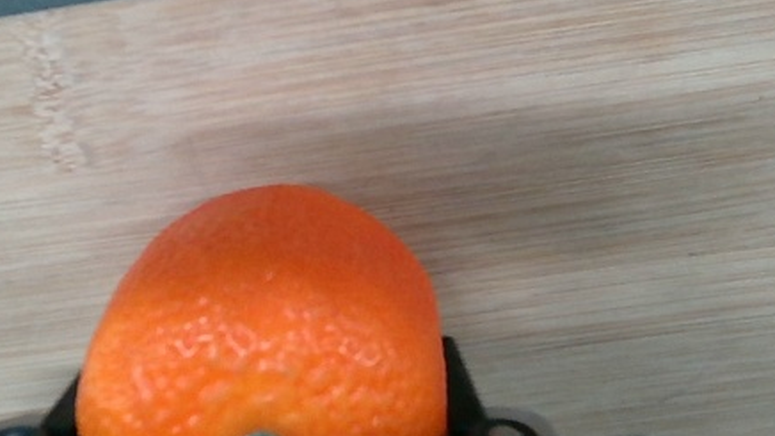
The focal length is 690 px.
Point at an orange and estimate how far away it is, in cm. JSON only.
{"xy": [260, 395], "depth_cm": 10.3}
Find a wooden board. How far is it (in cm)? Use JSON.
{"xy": [621, 129], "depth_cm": 14.6}
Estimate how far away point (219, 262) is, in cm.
11.3
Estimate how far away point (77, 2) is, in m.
0.156
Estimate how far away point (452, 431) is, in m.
0.121
